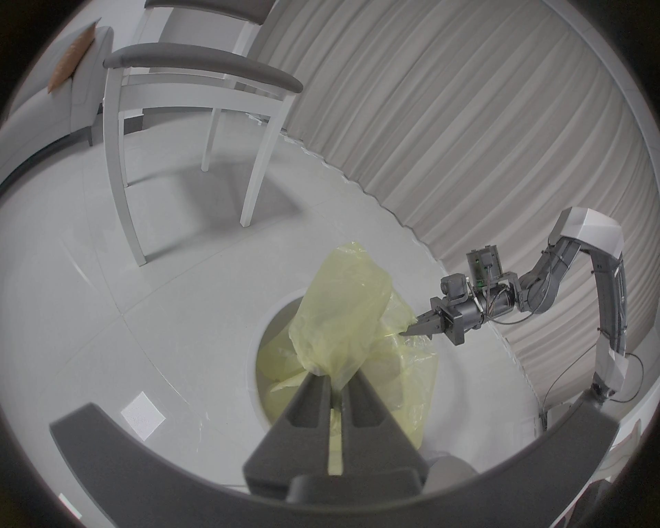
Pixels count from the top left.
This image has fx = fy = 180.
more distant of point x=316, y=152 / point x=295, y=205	point x=316, y=152
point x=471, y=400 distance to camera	0.57 metres
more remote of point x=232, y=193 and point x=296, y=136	point x=296, y=136
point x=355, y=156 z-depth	1.24 metres
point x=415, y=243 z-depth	1.26 metres
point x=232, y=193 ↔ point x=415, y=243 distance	1.22 metres
